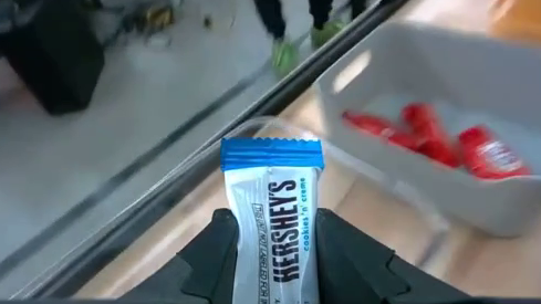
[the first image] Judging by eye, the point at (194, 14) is 278 cm from the camera.
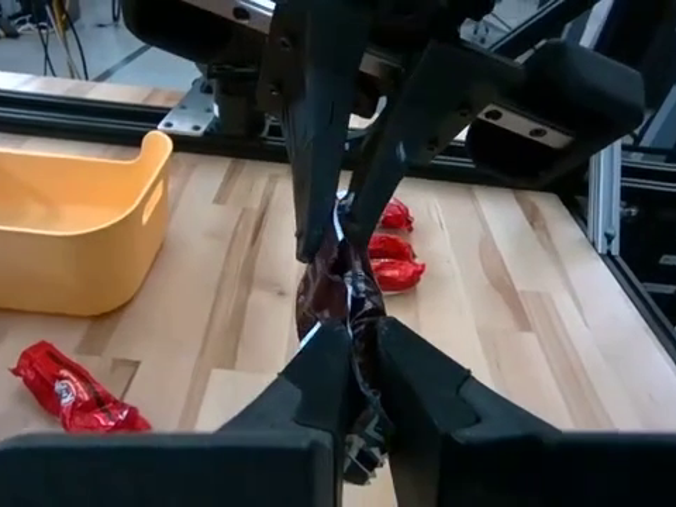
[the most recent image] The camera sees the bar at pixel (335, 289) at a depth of 12 cm.
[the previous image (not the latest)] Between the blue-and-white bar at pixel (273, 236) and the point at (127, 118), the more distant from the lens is the point at (127, 118).
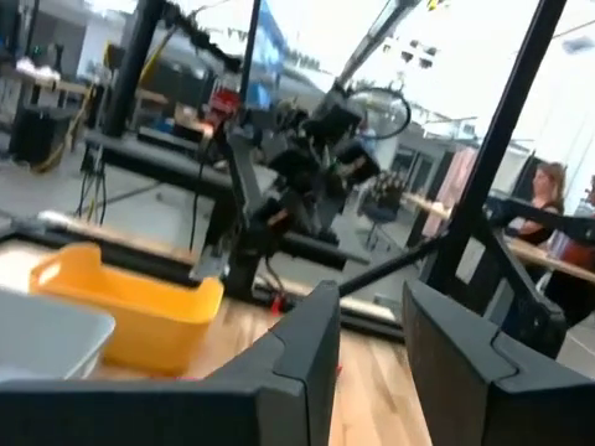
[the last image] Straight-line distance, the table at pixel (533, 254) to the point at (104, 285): 210 cm.
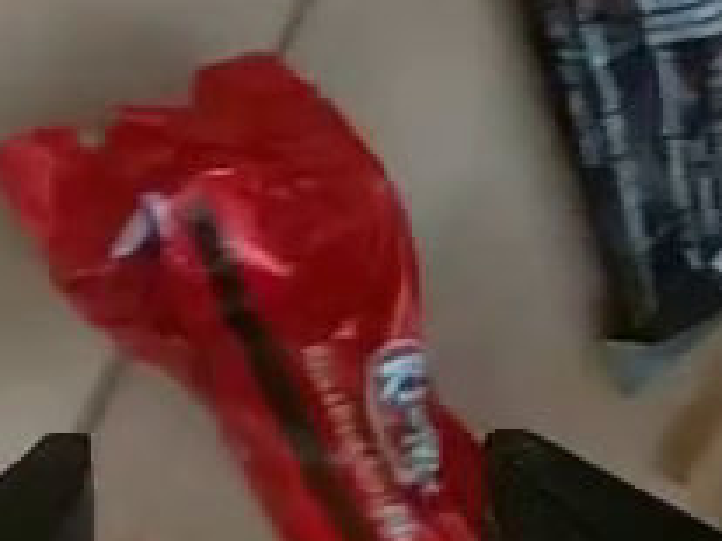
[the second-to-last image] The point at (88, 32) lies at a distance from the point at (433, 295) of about 501 cm.
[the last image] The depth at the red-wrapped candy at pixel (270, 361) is 11 cm.
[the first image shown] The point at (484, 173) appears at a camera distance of 31 cm.
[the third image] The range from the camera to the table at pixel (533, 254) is 202 cm.
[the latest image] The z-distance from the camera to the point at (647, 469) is 17 cm.
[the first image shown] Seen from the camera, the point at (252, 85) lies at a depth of 200 cm.
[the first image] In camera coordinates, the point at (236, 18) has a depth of 260 cm.
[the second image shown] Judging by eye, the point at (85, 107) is 51 cm from the camera.
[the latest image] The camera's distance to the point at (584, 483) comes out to 10 cm.
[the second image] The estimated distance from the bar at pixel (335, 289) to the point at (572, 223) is 43 cm.
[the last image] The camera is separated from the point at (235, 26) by 12 cm.
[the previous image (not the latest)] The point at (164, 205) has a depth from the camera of 400 cm.
